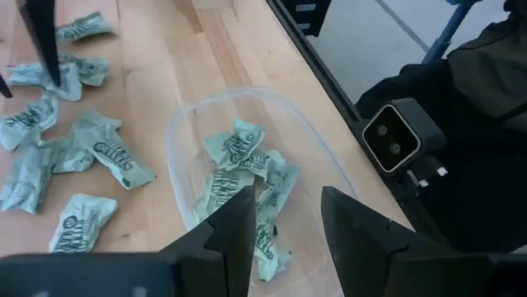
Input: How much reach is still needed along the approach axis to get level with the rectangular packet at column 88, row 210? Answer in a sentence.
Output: The gripper's remaining advance to be level with the rectangular packet at column 88, row 210 is 1.9 inches.
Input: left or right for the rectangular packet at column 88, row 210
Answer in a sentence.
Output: To grasp the rectangular packet at column 88, row 210, the jaws have to slide left.
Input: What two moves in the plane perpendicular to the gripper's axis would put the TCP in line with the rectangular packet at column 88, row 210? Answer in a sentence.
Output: In the tool frame, pointing the fingers straight at the rectangular packet at column 88, row 210 calls for a shift of 4.9 inches left and 1.5 inches down.
